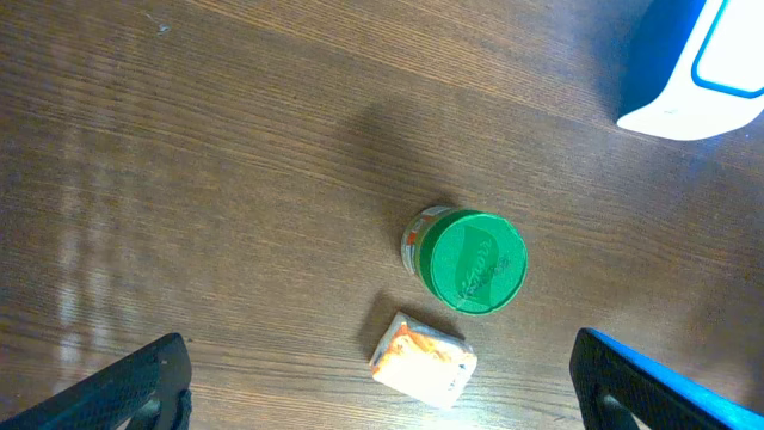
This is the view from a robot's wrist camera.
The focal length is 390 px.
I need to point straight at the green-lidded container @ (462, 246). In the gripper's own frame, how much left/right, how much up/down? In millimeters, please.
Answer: The gripper should go 50mm right and 51mm down.
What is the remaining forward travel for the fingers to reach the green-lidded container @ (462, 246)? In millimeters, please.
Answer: Close to 138mm.
